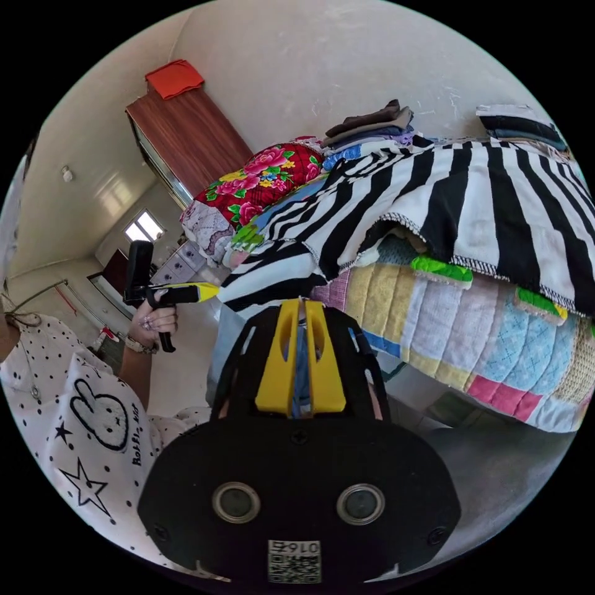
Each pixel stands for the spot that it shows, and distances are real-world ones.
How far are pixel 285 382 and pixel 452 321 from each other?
0.508 ft

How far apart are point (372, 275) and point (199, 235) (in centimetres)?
86.0

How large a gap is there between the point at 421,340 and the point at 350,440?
0.503 feet

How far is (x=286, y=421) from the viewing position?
4.9 centimetres

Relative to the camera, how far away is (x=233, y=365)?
7.3 cm

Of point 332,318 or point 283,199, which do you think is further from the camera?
point 283,199

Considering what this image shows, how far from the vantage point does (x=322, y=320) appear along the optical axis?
9.8 centimetres

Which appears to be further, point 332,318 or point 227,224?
point 227,224

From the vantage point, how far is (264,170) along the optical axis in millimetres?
876

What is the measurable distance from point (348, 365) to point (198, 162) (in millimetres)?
1970

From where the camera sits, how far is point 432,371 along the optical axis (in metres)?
0.15

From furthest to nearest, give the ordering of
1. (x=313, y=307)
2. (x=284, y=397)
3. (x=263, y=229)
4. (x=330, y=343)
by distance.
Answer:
(x=263, y=229) → (x=313, y=307) → (x=330, y=343) → (x=284, y=397)

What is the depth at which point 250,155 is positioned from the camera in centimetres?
133.5

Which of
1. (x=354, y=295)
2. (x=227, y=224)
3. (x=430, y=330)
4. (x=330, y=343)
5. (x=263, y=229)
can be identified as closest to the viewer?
(x=330, y=343)

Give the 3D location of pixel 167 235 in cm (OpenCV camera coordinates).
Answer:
(-353.2, -183.9, 367.5)

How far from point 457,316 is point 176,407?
78.08 inches

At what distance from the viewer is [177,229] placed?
3.70 m

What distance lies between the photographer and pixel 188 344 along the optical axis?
1.91m

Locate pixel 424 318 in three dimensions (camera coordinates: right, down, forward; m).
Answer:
(0.122, 0.014, 0.147)

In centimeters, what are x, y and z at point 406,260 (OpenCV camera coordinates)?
(11.4, -4.7, 16.4)

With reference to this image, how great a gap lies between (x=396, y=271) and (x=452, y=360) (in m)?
0.11

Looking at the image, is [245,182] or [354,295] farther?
[245,182]

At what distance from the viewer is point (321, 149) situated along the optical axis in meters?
0.77
